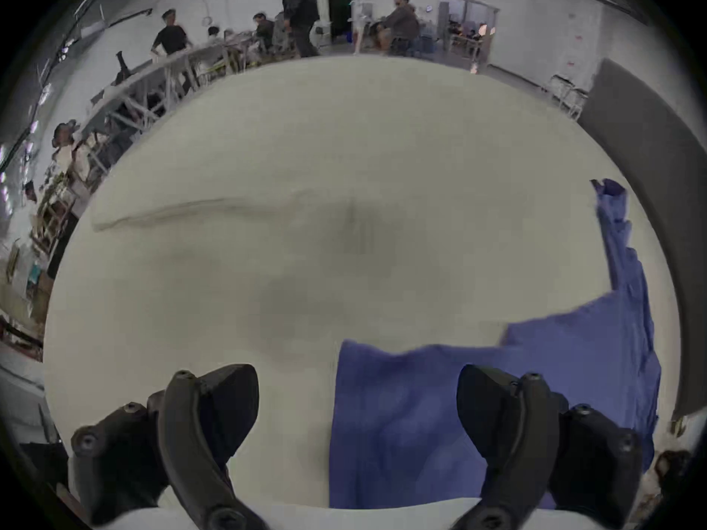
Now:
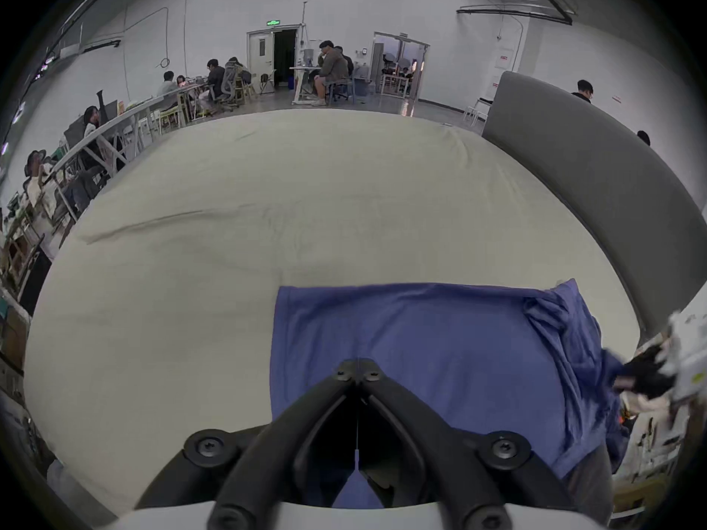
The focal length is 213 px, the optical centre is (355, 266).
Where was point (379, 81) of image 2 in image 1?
[446, 40]
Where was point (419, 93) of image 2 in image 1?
[490, 58]
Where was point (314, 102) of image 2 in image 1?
[378, 55]
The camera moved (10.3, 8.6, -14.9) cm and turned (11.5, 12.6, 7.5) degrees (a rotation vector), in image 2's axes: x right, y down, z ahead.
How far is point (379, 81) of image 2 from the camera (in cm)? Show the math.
In image 1: (446, 40)
Lens distortion: too large to triangulate
Depth by eye ≈ 480.4 cm
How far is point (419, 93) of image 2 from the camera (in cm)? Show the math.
In image 1: (490, 58)
Lens distortion: too large to triangulate
Depth by eye ≈ 522.0 cm
